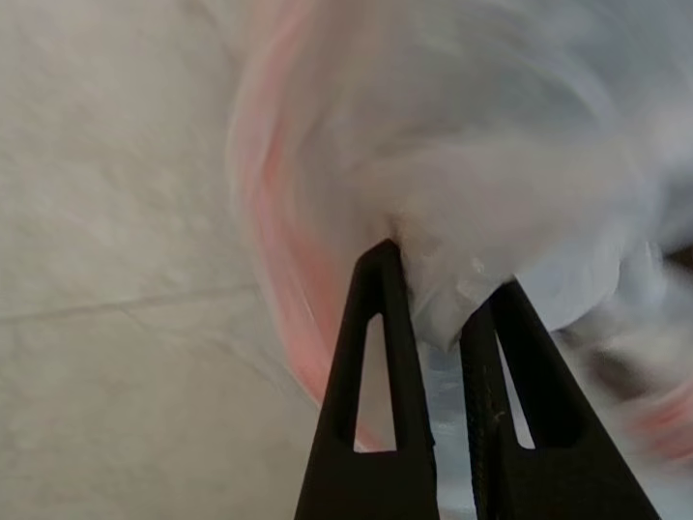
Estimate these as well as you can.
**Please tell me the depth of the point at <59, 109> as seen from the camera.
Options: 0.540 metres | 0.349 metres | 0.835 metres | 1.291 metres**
0.349 metres

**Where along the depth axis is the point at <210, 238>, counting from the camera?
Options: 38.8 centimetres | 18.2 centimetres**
38.8 centimetres

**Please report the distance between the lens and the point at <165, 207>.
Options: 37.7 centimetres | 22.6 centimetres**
37.7 centimetres

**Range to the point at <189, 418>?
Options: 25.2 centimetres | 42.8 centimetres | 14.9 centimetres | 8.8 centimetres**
42.8 centimetres

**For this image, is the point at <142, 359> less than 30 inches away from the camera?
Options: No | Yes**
Yes

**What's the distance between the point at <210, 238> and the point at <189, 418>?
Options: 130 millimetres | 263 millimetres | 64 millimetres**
130 millimetres

